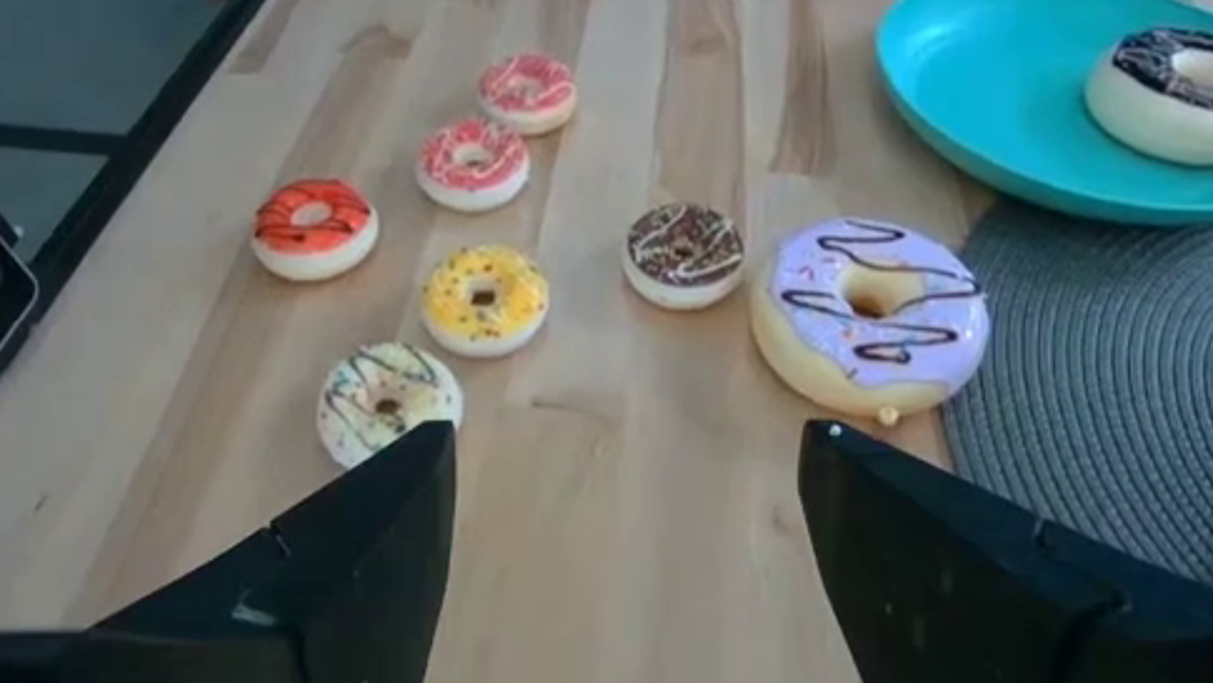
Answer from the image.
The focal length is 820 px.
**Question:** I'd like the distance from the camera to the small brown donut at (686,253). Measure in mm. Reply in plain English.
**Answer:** The estimated depth of the small brown donut at (686,253) from the camera is 317 millimetres.

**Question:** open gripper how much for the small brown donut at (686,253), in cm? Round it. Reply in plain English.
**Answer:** The physical width of the small brown donut at (686,253) comes out to 5 centimetres.

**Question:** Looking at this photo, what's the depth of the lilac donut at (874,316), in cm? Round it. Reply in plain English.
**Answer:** From the lens, the lilac donut at (874,316) is about 30 centimetres away.

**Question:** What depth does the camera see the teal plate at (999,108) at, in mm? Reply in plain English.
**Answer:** Along the camera's viewing axis, the teal plate at (999,108) is 400 millimetres out.

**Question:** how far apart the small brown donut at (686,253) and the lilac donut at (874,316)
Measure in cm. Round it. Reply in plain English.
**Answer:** The Euclidean distance from the small brown donut at (686,253) to the lilac donut at (874,316) measures 7 centimetres.

